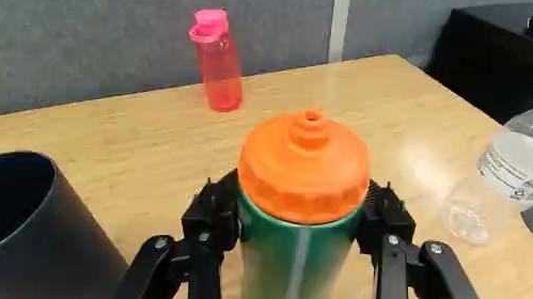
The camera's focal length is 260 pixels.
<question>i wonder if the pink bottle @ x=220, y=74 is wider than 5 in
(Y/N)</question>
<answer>N</answer>
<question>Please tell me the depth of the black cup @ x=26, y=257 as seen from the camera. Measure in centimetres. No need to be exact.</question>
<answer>13 cm</answer>
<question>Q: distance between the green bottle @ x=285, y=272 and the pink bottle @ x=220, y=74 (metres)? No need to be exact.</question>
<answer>0.35 m</answer>
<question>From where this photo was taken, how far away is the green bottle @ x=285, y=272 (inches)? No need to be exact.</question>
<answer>5 in</answer>
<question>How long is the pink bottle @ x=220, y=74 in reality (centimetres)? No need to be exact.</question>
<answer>17 cm</answer>
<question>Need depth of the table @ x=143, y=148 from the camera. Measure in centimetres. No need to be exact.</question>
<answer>41 cm</answer>
